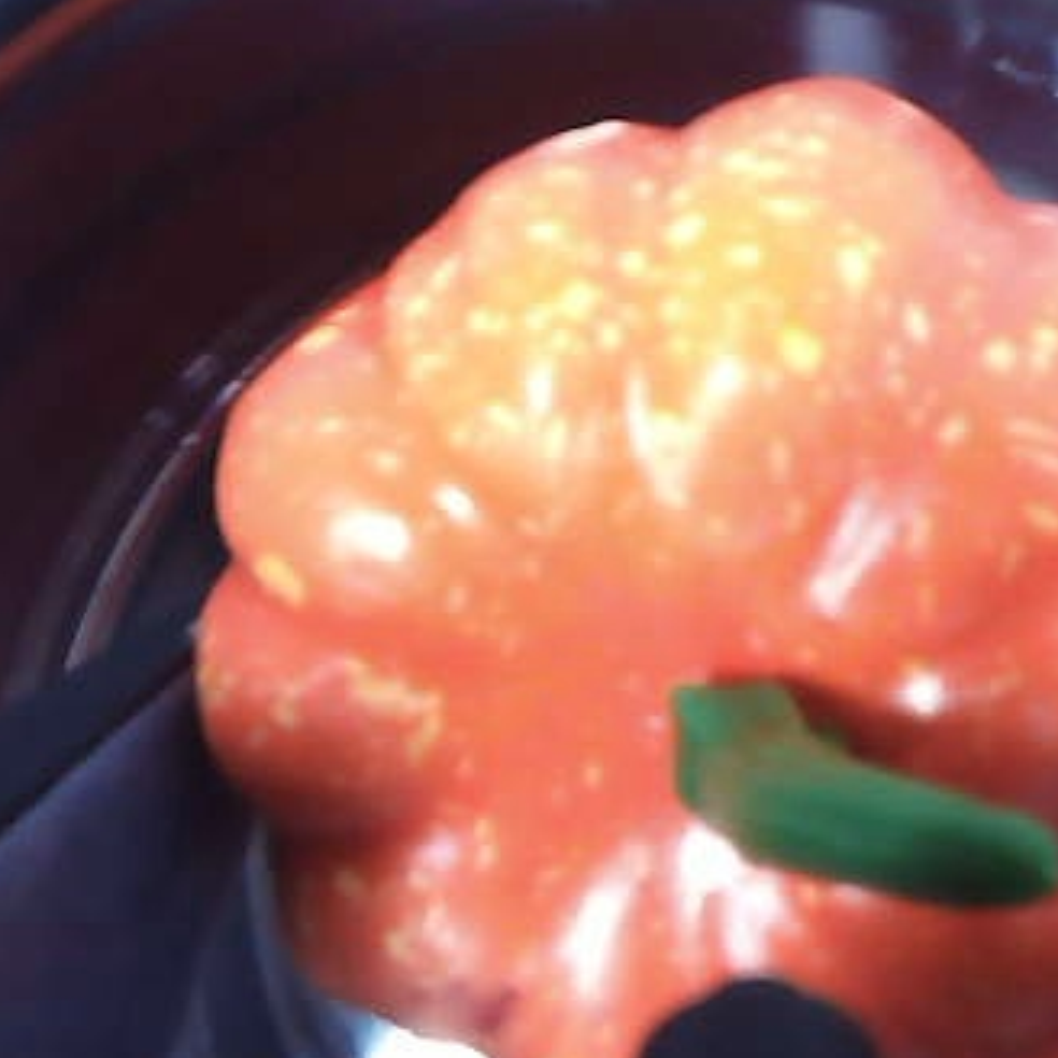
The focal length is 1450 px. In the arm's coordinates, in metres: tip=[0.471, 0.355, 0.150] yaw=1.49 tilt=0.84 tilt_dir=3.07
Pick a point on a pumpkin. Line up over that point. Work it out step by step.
Pumpkin: pixel (740, 524)
Going straight down, the gripper lands at: (730, 605)
Gap right in the picture ≈ 0.001 m
Gap up in the picture ≈ -0.009 m (measured in the arm's xy plane; from this camera angle, the point appears above the landing spot)
Picture right, in the arm's axes = (cos(yaw), sin(yaw)) = (cos(1.49), sin(1.49)) = (0.081, 0.997)
Picture up, in the arm's axes = (-sin(yaw), cos(yaw)) = (-0.997, 0.081)
Move = gap right · picture right + gap up · picture up = 0.001 · (0.081, 0.997) + (-0.009) · (-0.997, 0.081) = (0.009, 0.000) m
Target = tip + move = (0.471, 0.355) + (0.009, 0.000) = (0.480, 0.355) m
Distance to move = √(0.009² + 0.000²) = 0.009 m
Lined up before moving (within 0.02 m)? 0.009 < 0.02, so yes
